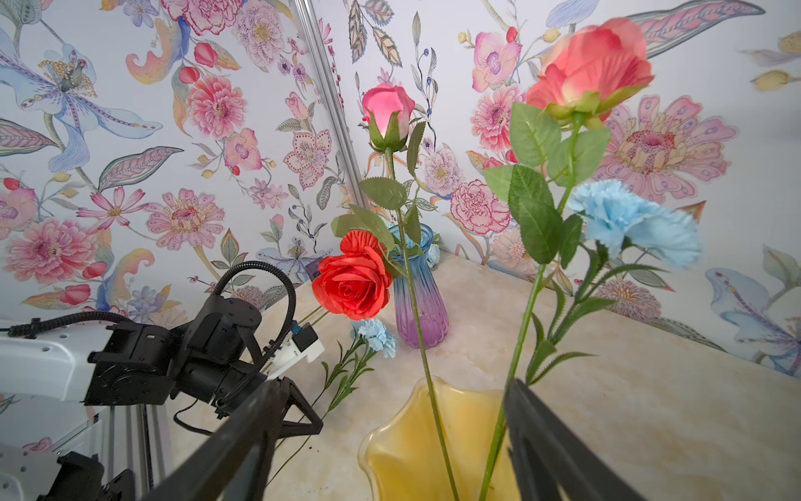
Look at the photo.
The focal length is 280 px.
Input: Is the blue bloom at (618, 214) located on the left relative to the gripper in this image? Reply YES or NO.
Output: NO
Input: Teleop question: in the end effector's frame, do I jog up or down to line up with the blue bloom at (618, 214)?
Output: up
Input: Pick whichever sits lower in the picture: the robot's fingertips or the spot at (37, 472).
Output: the spot at (37, 472)
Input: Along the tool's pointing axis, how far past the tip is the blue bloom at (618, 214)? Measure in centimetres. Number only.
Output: 9.0
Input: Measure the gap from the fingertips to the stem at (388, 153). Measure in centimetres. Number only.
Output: 22.3
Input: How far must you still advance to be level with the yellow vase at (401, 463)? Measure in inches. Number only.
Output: 2.7
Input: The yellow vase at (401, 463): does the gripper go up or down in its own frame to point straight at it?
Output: down
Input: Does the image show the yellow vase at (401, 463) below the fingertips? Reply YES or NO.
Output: YES
